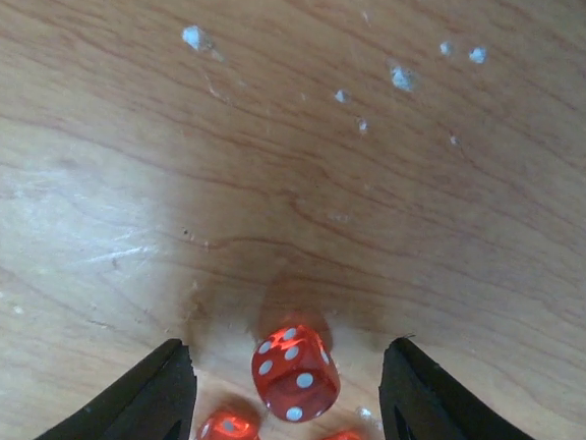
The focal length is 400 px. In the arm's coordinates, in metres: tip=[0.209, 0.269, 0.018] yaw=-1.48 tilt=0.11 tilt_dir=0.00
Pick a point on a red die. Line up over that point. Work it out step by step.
Red die: pixel (294, 371)
Spot straight below the gripper: (286, 359)
Error right in the image ≈ 0.002 m
Error up in the image ≈ 0.003 m
Image right, in the arm's axes = (cos(yaw), sin(yaw)) = (cos(-1.48), sin(-1.48)) = (0.091, -0.996)
Image up, in the arm's axes = (-sin(yaw), cos(yaw)) = (0.996, 0.091)
Move = error right × image right + error up × image up = 0.002 × (0.091, -0.996) + 0.003 × (0.996, 0.091) = (0.003, -0.002) m
New position = tip + move = (0.209, 0.269) + (0.003, -0.002) = (0.212, 0.267) m
Length of the move = √(0.003² + (-0.002)²) = 0.004 m
Lined up before moving (within 0.02 m)? 0.004 < 0.02, so yes
